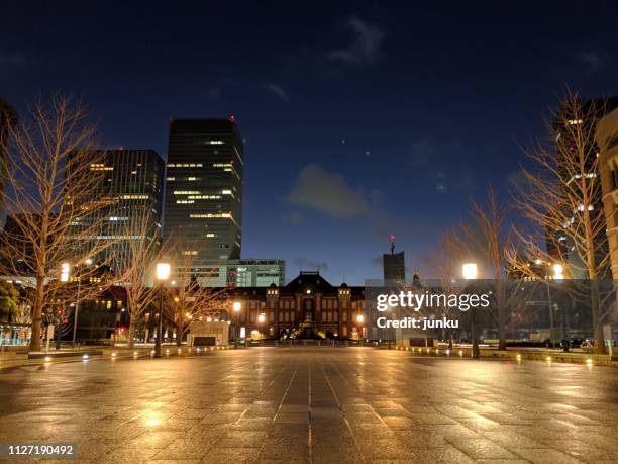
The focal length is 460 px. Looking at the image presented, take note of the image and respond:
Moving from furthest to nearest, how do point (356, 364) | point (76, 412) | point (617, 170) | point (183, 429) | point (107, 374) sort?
1. point (617, 170)
2. point (356, 364)
3. point (107, 374)
4. point (76, 412)
5. point (183, 429)

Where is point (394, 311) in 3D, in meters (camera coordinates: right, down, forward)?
(11.90, 11.12, 64.12)

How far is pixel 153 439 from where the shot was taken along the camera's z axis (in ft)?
17.7

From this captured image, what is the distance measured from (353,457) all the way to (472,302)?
942 inches

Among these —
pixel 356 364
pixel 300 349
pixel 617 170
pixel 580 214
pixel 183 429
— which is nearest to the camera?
pixel 183 429

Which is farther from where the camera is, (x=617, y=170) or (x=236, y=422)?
(x=617, y=170)

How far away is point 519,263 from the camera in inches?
1166

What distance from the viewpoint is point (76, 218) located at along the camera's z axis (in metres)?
25.1

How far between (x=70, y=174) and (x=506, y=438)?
24.6 metres

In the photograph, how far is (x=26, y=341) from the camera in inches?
2112

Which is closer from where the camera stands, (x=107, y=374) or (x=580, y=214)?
(x=107, y=374)

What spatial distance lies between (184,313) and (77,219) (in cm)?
2171

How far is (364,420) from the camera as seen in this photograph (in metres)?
6.82

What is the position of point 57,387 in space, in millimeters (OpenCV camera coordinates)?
(-5727, 3535, 10453)

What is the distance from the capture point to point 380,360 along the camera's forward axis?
25484 millimetres

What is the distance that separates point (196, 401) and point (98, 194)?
2351 cm

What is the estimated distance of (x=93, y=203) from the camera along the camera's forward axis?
989 inches

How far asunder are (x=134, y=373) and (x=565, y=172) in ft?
84.1

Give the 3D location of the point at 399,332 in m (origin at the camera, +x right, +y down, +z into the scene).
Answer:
(10.27, 11.36, 52.25)

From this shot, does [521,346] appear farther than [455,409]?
Yes

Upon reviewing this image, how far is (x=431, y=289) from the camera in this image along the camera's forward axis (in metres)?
54.6

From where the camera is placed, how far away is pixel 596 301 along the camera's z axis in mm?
23328

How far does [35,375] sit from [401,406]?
11382 mm
